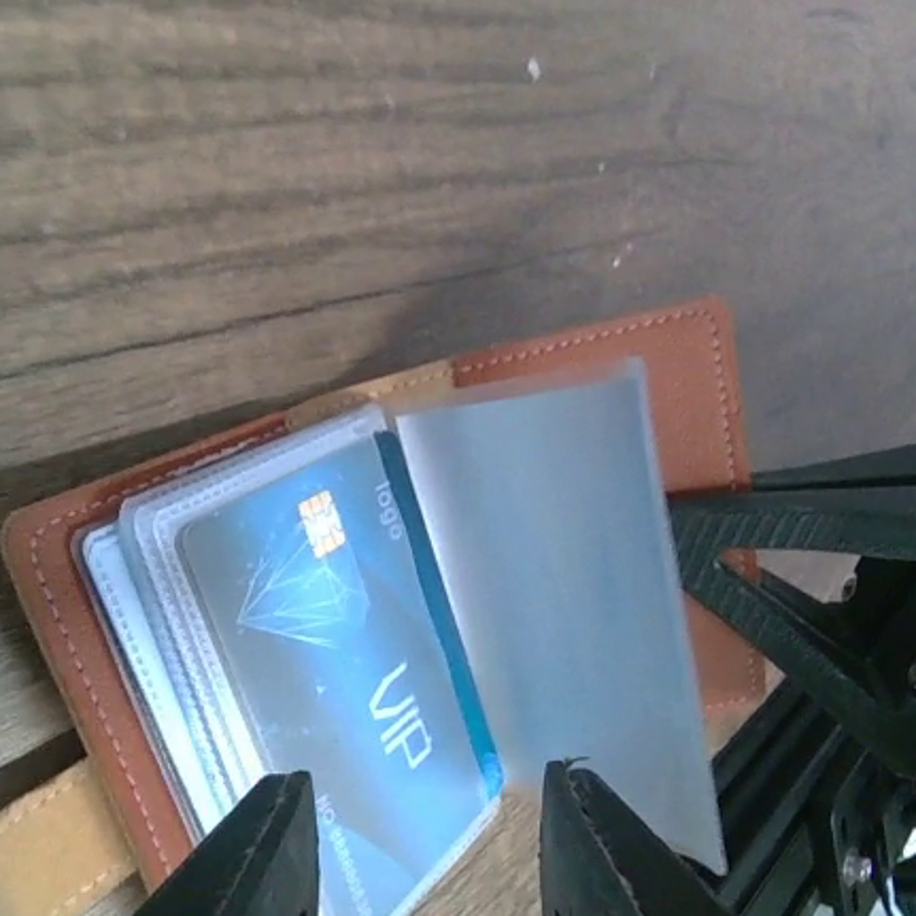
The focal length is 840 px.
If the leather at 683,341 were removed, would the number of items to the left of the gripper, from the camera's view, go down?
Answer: no
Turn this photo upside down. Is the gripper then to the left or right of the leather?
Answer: right
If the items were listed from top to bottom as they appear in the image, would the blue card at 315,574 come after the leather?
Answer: yes
